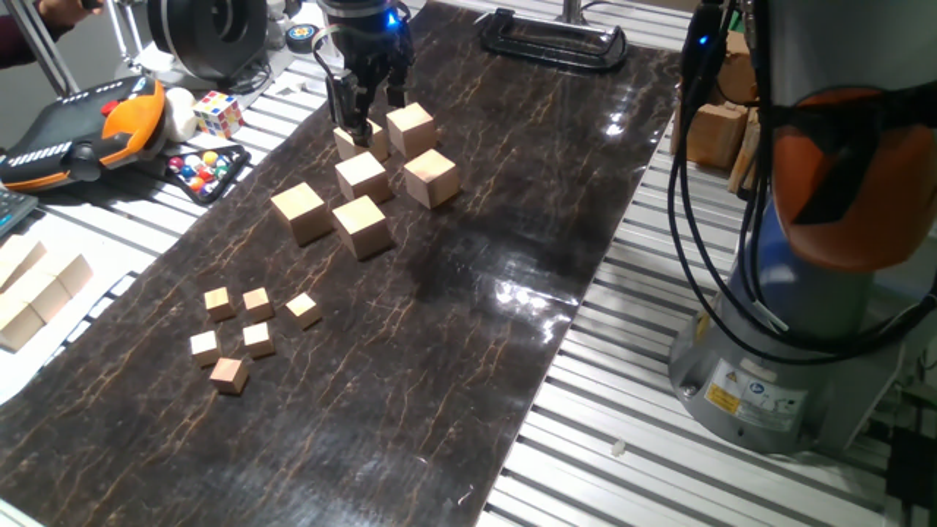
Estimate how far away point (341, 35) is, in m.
0.721
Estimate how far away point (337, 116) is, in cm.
76.3
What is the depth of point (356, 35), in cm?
71.4
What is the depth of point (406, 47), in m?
0.817
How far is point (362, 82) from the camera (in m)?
0.760
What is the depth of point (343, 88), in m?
0.729
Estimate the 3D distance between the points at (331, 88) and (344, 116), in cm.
3.7
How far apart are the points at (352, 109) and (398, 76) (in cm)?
11.2
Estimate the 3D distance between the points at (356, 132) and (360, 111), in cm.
2.9
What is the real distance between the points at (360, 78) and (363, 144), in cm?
8.6
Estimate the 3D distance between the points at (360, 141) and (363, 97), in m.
0.056
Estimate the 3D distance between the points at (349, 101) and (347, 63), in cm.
4.3
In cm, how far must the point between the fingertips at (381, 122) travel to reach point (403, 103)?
4.3
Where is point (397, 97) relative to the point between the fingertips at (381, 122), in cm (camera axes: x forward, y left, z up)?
1.7, -1.8, 3.5
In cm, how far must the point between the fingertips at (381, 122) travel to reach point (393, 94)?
4.4
